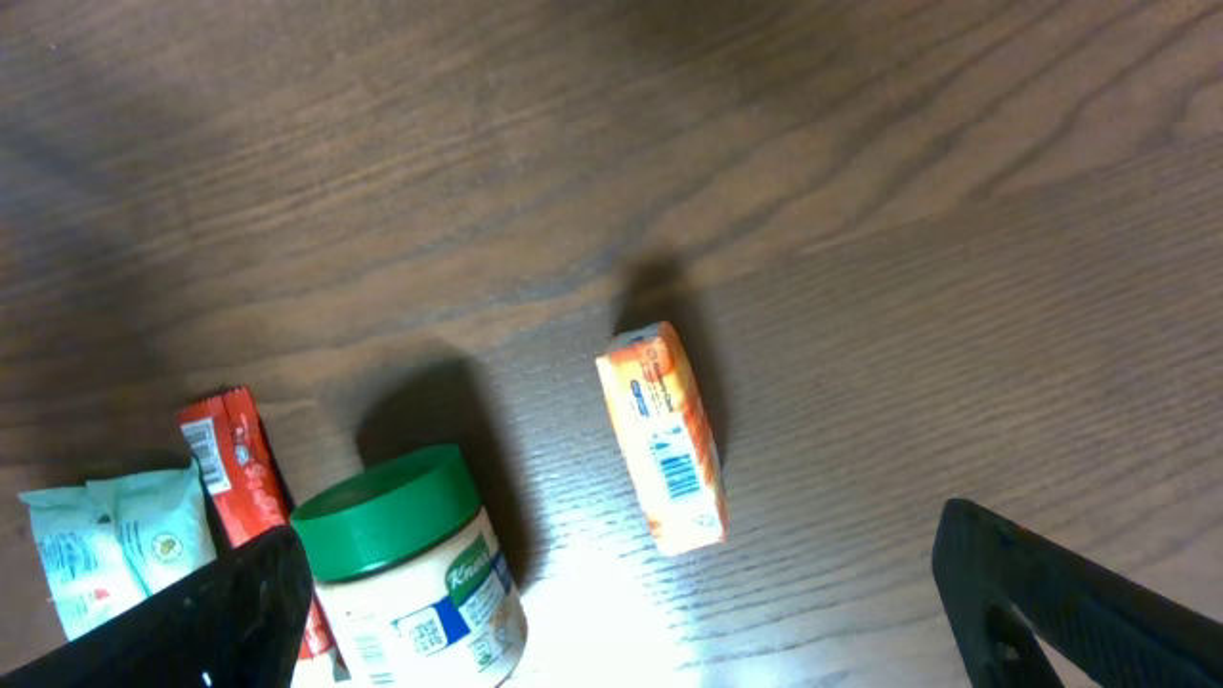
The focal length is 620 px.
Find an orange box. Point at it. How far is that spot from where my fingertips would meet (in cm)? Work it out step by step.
Where the fingertips would meet: at (604, 568), depth ≈ 9.5 cm
Orange box: at (656, 409), depth ≈ 20.6 cm
Forward = object depth − fingertip depth = 20.6 − 9.5 = 11.1 cm
Right of the fingertips ≈ 1.7 cm
Down from the fingertips ≈ -1.2 cm
Distance = √(forward² + right² + down²) = √(11.1² + 1.7² + (-1.2)²) = 11.3 cm
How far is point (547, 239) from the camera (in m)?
0.255
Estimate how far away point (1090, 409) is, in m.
0.248
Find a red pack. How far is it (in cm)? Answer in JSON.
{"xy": [218, 421], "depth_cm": 26.7}
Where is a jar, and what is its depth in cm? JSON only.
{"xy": [413, 583], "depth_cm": 20.9}
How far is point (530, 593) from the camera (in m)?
0.274
